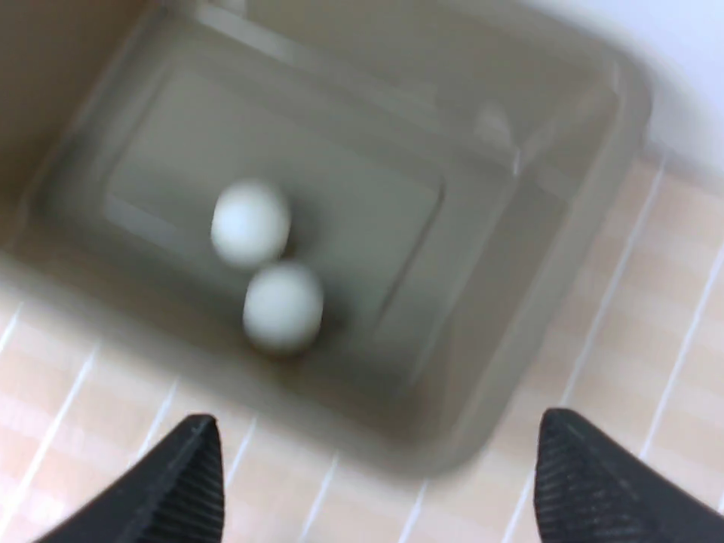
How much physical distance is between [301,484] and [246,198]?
5.86 inches

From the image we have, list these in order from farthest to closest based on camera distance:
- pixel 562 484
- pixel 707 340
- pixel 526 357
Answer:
pixel 707 340, pixel 526 357, pixel 562 484

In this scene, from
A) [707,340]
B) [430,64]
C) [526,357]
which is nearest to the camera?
[526,357]

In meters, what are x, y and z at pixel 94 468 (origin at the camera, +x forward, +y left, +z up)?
(0.352, 0.138, -0.102)

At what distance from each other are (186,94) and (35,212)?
105 millimetres

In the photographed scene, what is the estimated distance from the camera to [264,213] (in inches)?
13.36

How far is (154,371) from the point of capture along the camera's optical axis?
273 millimetres

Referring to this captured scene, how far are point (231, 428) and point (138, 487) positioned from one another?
275 mm

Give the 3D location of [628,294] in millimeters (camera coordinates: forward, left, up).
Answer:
(370, -143, -12)

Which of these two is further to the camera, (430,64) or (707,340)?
(707,340)

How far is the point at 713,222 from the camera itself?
37.8 cm

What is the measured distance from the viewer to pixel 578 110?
1.054 feet

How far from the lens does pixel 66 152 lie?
38.0cm

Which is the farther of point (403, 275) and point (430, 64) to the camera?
point (403, 275)

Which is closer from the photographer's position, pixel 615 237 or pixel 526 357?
pixel 526 357

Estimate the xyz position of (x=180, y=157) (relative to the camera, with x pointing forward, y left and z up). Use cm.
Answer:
(38.1, 10.1, 6.4)

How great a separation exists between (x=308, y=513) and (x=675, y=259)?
0.780ft

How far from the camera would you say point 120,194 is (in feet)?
1.24

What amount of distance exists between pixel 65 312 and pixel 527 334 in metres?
0.19

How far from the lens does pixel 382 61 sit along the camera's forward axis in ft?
1.18

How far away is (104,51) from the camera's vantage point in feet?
1.24

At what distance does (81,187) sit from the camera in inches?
14.84
